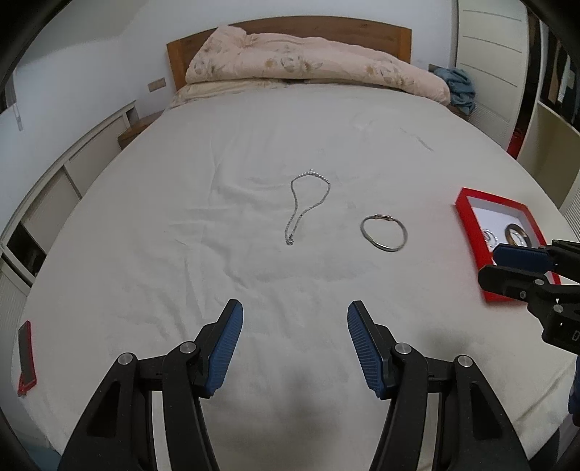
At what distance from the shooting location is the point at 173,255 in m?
0.293

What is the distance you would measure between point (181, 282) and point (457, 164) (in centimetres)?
64.4

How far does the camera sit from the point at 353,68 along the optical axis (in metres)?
0.898

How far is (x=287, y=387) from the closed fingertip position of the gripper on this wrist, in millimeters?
114

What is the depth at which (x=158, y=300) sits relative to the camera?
24.7 cm

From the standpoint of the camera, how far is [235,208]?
0.349 metres

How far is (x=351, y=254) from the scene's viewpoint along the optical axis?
0.279 meters

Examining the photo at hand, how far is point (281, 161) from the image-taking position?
436 millimetres

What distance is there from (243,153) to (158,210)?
0.751 ft

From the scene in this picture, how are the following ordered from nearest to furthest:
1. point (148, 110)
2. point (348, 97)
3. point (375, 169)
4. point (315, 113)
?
point (375, 169)
point (315, 113)
point (348, 97)
point (148, 110)

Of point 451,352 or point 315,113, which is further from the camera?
point 315,113

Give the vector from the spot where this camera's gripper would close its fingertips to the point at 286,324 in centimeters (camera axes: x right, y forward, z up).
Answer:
(-0.9, 9.6, -4.7)

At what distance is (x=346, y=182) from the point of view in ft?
1.237

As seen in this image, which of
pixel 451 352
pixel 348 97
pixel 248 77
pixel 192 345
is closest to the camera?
pixel 192 345

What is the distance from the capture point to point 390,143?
1.592 ft

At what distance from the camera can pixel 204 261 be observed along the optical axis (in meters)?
0.285

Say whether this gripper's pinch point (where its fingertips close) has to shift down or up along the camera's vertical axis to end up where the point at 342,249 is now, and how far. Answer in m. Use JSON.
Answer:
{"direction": "up", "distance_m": 0.031}

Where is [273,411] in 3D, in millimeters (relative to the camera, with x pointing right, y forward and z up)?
(-20, 168, -155)

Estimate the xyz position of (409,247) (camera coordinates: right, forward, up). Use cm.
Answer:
(15.8, 27.9, -0.1)

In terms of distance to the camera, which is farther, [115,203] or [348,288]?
[115,203]

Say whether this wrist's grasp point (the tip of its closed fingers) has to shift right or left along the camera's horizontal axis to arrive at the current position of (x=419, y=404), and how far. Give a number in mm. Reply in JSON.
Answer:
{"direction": "right", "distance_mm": 38}

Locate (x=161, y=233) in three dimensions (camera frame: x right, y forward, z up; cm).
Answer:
(-22.2, 32.5, 2.3)

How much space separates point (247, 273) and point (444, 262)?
10.53 inches

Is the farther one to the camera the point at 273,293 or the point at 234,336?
the point at 273,293

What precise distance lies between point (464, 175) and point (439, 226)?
9.66 inches

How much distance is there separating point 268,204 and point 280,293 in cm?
15.9

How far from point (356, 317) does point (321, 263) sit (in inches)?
6.60
